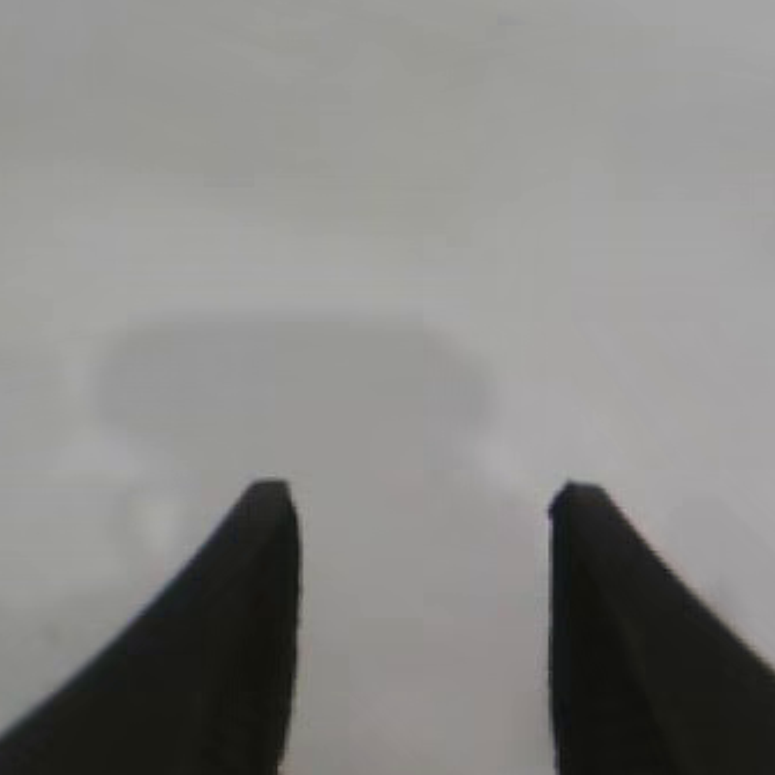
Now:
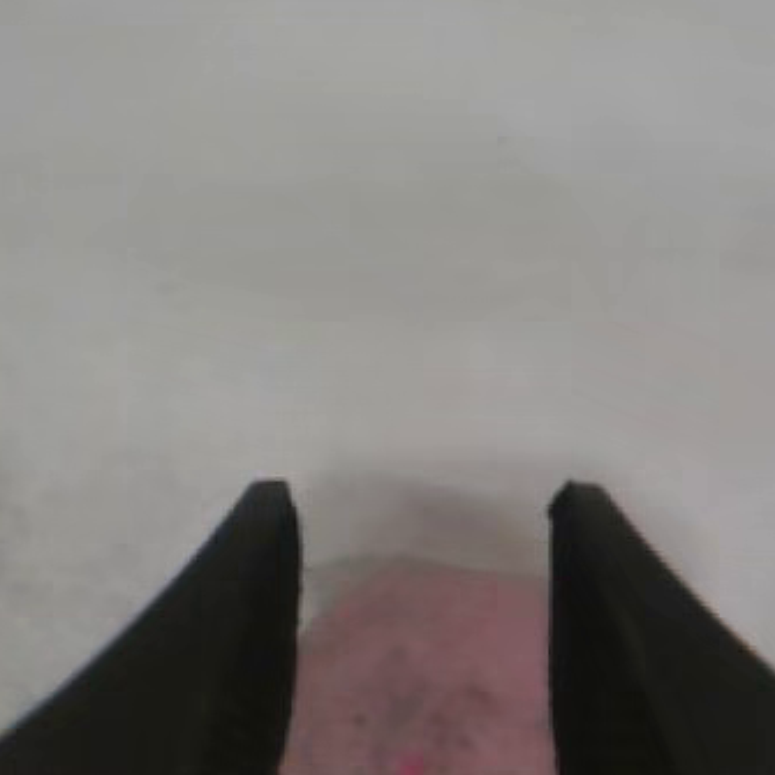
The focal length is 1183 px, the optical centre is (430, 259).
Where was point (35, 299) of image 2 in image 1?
out of view
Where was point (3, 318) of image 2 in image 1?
out of view
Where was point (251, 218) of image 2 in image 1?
[124, 550]
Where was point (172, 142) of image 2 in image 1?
[36, 456]
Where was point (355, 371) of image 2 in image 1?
hidden
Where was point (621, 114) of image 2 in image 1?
[522, 439]
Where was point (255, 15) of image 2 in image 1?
[132, 305]
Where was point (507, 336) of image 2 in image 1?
[400, 691]
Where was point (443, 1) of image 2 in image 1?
[339, 299]
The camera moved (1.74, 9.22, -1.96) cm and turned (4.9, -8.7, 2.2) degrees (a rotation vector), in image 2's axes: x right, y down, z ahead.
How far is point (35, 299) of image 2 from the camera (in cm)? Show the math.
Match in image 1: out of view, so can't triangulate
Depth ≈ 26.5 cm
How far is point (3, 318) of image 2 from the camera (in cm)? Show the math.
Match in image 1: out of view, so can't triangulate
Depth ≈ 26.4 cm
